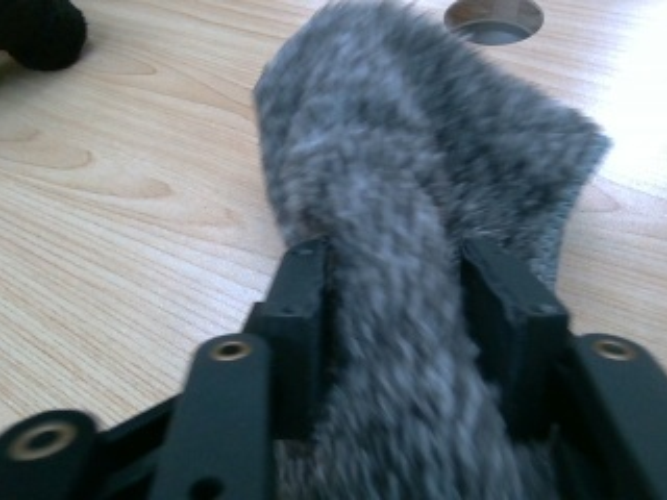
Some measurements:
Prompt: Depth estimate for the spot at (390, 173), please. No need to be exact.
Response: It's roughly 10 cm from the lens.

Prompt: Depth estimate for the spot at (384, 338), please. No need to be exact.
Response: It's roughly 8 cm from the lens.

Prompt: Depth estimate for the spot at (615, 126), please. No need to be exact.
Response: It's roughly 18 cm from the lens.

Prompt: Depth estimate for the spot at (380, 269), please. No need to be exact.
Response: It's roughly 9 cm from the lens.

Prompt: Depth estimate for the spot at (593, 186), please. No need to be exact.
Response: It's roughly 16 cm from the lens.

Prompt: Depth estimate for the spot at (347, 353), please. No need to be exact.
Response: It's roughly 8 cm from the lens.

